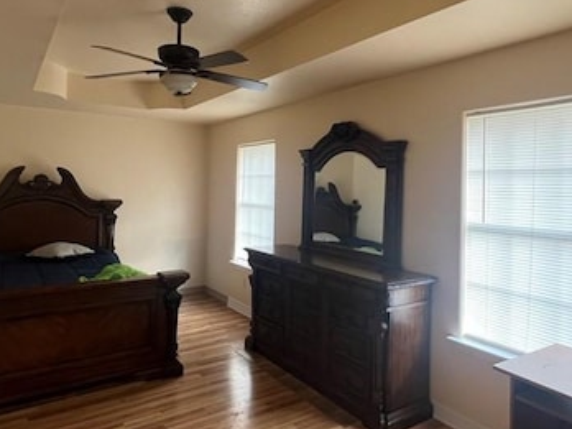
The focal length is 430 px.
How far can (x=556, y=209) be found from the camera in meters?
2.31

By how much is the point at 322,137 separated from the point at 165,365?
2.25 metres

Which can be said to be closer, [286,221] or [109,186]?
[286,221]

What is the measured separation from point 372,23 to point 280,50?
933mm

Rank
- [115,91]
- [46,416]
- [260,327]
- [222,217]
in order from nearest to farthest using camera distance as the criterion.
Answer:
[46,416]
[260,327]
[115,91]
[222,217]

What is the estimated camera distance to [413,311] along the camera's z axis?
282cm

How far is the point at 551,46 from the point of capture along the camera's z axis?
2238 mm

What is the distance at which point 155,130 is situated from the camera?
5.53m

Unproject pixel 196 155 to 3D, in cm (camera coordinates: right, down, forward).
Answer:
(-121, -82, 586)

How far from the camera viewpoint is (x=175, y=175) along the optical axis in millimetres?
5722

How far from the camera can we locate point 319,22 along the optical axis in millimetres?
2670

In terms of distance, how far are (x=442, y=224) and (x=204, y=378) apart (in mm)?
2119

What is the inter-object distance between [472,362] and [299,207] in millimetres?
2093

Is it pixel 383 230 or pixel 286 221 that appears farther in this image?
pixel 286 221

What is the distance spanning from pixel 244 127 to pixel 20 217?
102 inches

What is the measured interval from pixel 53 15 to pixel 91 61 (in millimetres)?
1810

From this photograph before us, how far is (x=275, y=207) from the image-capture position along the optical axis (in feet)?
15.2

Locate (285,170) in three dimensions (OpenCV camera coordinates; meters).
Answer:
(-0.01, -0.47, 4.42)

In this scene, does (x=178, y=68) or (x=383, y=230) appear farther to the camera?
(x=383, y=230)

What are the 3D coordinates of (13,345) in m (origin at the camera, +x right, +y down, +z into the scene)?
(-1.75, 0.83, 2.91)

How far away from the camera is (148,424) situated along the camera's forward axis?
2799mm

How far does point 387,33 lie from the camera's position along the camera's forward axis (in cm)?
226

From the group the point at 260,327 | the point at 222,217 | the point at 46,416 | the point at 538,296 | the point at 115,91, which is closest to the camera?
the point at 538,296
